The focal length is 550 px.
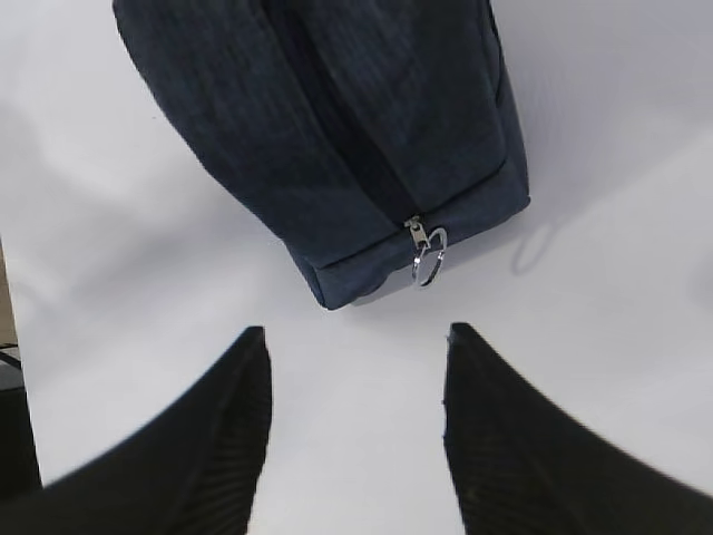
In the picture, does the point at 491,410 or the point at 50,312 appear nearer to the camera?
the point at 491,410

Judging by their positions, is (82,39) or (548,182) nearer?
(548,182)

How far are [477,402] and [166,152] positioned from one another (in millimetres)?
348

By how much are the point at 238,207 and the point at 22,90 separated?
228mm

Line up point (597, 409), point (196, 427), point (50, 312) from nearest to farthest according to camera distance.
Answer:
point (196, 427), point (597, 409), point (50, 312)

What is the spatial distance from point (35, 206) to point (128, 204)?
7.9 centimetres

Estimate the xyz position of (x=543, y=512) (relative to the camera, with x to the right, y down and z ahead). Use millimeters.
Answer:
(21, 30, 63)

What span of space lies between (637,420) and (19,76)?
1.648 feet

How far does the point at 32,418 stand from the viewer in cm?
35.9

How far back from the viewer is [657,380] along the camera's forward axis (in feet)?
0.909

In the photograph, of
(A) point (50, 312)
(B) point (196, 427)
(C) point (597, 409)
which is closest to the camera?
(B) point (196, 427)

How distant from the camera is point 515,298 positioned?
304 mm

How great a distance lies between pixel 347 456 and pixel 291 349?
0.225ft

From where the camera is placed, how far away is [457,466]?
0.347ft

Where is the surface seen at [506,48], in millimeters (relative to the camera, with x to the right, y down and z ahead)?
(92, -125, 345)

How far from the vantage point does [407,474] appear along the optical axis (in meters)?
0.294

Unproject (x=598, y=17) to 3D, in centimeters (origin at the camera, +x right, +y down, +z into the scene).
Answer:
(14.6, -14.0, 33.6)

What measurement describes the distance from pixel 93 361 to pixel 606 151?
343 mm

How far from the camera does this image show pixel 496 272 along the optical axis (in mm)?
311

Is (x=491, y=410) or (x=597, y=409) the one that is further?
(x=597, y=409)

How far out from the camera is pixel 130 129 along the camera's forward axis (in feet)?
1.319

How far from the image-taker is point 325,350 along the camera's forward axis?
1.059 ft

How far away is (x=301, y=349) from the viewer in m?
0.327
